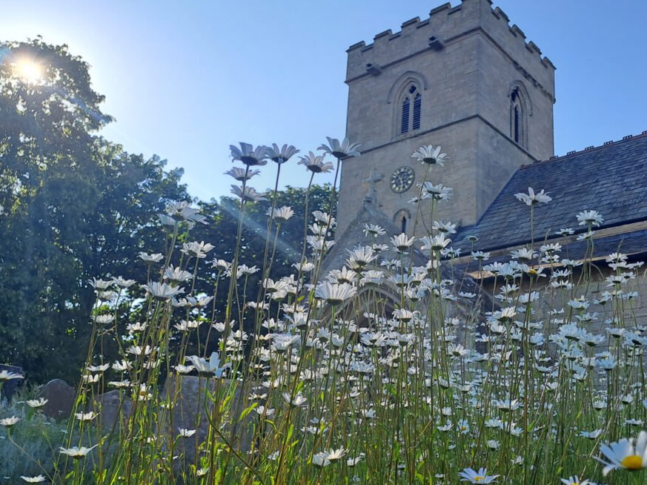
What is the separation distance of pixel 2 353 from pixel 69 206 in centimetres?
474

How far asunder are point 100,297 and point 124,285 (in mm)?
126

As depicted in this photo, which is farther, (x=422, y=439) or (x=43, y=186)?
(x=43, y=186)

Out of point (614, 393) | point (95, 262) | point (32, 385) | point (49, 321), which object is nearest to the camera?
point (614, 393)

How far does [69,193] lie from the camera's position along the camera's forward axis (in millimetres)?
19495

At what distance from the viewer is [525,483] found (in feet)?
7.99

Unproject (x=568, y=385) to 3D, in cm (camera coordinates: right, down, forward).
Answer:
(132, 77, 333)

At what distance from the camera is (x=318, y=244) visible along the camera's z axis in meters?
3.03

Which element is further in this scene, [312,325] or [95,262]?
[95,262]

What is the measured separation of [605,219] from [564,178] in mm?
3681

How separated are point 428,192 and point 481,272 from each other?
87 centimetres

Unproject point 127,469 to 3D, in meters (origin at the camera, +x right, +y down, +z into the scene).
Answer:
(-0.73, 0.84, 2.37)

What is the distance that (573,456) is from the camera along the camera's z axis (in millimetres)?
3244

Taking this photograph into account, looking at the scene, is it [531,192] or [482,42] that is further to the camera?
[482,42]

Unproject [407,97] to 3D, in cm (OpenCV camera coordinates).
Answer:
(297, -508, 2157)

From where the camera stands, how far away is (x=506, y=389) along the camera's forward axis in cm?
378

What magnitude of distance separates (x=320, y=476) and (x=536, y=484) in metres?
1.14

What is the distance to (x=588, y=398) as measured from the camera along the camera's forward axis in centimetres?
346

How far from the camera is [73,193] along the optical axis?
1955cm

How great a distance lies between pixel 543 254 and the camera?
3806 mm

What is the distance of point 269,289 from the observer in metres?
3.28

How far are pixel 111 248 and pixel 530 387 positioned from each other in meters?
21.6

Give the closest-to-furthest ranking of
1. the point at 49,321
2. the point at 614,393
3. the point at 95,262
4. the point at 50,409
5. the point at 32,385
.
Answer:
the point at 614,393 < the point at 50,409 < the point at 32,385 < the point at 49,321 < the point at 95,262
